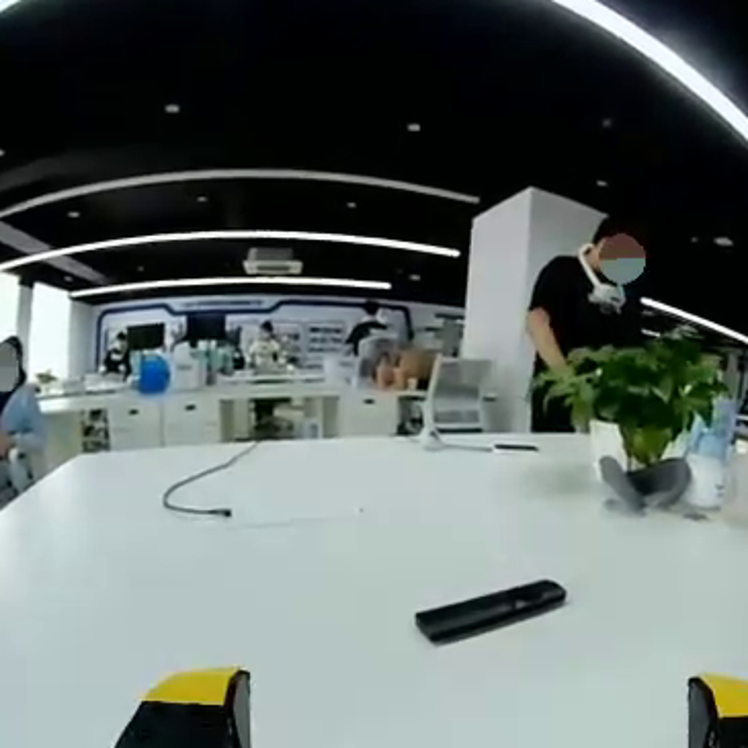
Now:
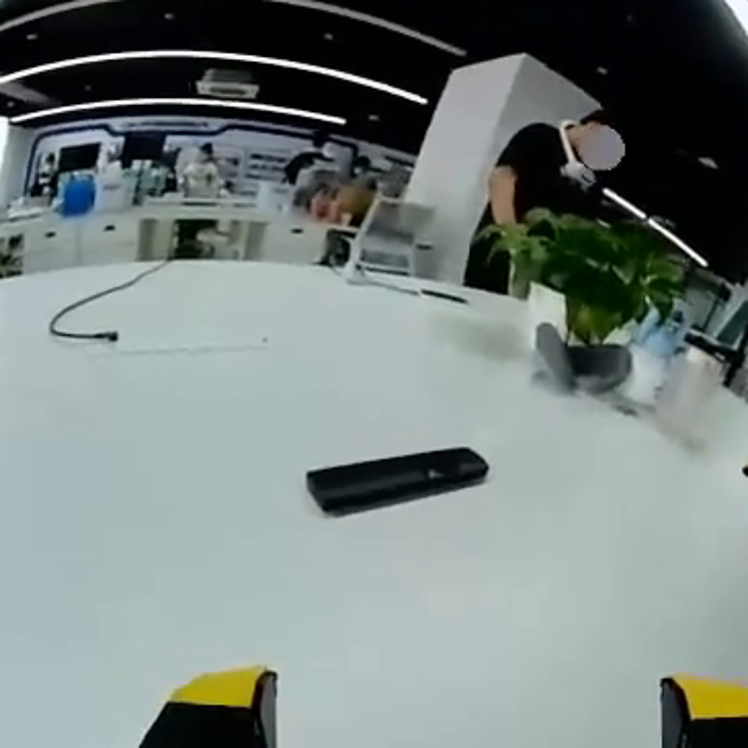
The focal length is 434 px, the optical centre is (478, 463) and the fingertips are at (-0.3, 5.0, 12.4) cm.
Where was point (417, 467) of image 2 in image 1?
[506, 600]
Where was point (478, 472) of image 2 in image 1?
[558, 597]
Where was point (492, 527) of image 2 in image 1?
[575, 639]
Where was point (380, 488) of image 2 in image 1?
[475, 620]
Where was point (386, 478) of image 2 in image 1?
[480, 612]
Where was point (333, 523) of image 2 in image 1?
[438, 651]
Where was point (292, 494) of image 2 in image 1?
[400, 633]
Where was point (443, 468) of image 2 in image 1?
[528, 597]
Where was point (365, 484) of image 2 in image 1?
[463, 618]
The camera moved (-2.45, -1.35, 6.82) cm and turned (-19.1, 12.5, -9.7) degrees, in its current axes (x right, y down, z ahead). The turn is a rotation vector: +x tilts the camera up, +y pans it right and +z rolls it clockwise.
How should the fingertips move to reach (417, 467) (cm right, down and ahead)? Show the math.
Same point in image 1: (506, 600)
Lens distortion: too large to triangulate
Estimated depth ≈ 33.4 cm
Right of the camera = (x - centre x) · depth / focal length = (417 - 478) · 33.4 / 434 = -4.7 cm
Down from the camera = (y - centre y) · depth / focal length = (467 - 463) · 33.4 / 434 = 0.3 cm
Offset = (right, down, depth) - fingertips = (-4.7, 0.3, 33.4) - (-0.3, 5.0, 12.4) = (-4.4, -4.7, 21.0) cm
Between the fingers? no
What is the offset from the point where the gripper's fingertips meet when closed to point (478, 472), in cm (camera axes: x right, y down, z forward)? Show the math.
Same point in image 1: (558, 597)
Lens distortion: too large to triangulate
Estimated depth ≈ 36.0 cm
Right of the camera = (x - centre x) · depth / focal length = (478 - 478) · 36.0 / 434 = 0.0 cm
Down from the camera = (y - centre y) · depth / focal length = (472 - 463) · 36.0 / 434 = 0.7 cm
Offset = (right, down, depth) - fingertips = (0.0, 0.7, 36.0) - (-0.3, 5.0, 12.4) = (0.3, -4.3, 23.6) cm
Between the fingers? no
